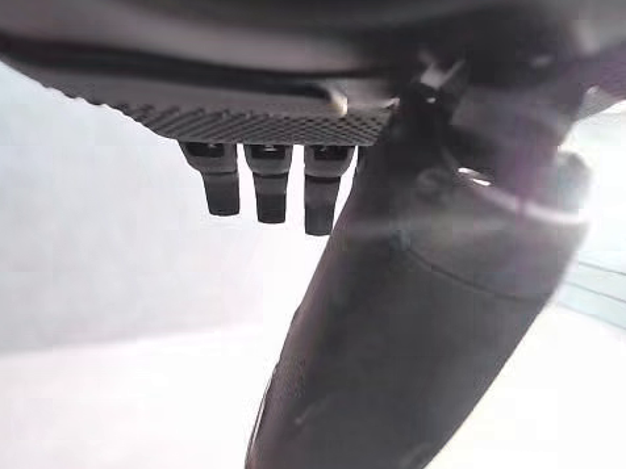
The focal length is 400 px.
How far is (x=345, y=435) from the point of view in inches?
2.86

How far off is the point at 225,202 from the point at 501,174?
0.116 metres

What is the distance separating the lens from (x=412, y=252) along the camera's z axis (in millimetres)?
59

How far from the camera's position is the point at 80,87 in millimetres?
63

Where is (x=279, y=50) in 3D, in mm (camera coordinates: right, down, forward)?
(-5, -27, 60)

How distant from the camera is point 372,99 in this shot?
2.51 inches

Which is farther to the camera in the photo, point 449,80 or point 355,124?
point 355,124

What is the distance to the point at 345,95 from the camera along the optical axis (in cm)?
6.4

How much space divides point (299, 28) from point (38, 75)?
4.1cm

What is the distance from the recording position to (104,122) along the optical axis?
1.057m

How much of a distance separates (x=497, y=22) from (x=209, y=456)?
820 millimetres

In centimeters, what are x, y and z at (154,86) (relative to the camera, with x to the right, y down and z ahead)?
(-2.4, -2.3, 6.3)

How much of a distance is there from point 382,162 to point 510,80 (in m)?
0.020

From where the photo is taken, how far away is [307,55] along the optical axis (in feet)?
0.197

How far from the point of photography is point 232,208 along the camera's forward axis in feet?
0.528

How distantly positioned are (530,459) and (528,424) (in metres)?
0.120

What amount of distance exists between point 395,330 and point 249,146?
0.249ft

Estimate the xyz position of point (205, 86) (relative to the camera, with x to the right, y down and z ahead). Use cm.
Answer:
(-1.7, -2.3, 6.5)

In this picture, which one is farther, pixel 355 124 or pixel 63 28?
pixel 355 124

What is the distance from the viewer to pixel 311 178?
5.98 inches
